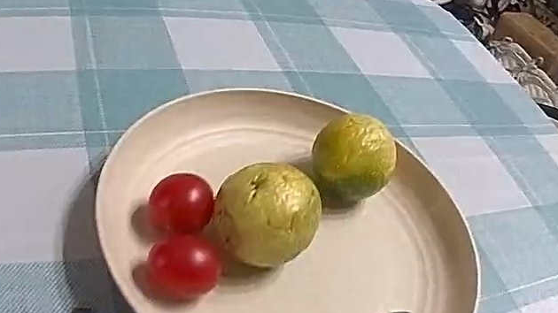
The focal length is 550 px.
<question>Suppose two copies of the red tomato seen at (179, 204) slid sideways at the same speed in opposite directions. Which way, left or right, is the one that exits the photo first going?
1. right
2. left</question>
<answer>2</answer>
<question>With x set to the red tomato seen at (179, 204)'s center column, would img[:, x:] contain the large green-yellow fruit seen at (267, 204)'s center?
1. yes
2. no</question>
<answer>1</answer>
